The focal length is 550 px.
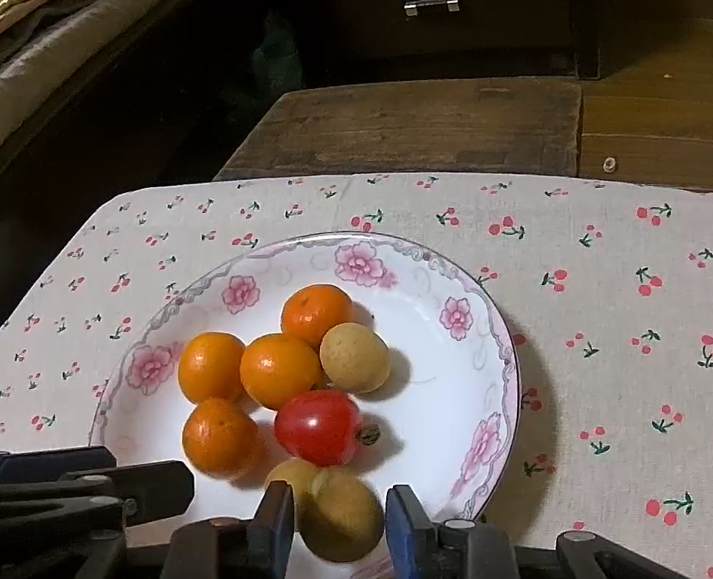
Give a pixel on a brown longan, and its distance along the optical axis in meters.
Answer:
[346, 515], 0.131 meters

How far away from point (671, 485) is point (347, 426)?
130mm

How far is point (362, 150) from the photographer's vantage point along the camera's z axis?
41.3 cm

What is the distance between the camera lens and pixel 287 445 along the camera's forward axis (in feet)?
0.691

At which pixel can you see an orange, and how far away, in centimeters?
(220, 437), 21.0 centimeters

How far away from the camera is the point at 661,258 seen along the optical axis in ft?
0.826

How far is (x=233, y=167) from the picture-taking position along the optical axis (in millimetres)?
448

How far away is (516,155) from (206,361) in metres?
0.247

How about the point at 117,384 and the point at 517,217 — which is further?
the point at 517,217

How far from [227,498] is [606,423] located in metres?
0.163

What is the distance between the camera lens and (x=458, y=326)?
0.763 feet

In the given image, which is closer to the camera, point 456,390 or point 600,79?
point 456,390

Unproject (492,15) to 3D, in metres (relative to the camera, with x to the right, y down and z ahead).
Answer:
(0.236, -0.484, 0.861)

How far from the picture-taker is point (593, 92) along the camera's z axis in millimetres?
888

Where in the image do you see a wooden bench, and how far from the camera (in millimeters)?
[420, 128], 414 millimeters

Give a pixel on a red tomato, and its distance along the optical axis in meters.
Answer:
[318, 426], 0.204 meters

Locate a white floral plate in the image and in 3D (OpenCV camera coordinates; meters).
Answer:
[480, 328], at (0.050, 0.015, 0.220)

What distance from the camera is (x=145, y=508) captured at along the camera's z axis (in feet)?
0.513

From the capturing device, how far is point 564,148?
1.165 feet

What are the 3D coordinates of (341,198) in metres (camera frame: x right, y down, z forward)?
(-0.009, -0.057, 0.344)

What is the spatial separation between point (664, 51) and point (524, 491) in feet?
3.643

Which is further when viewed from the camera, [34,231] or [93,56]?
[93,56]
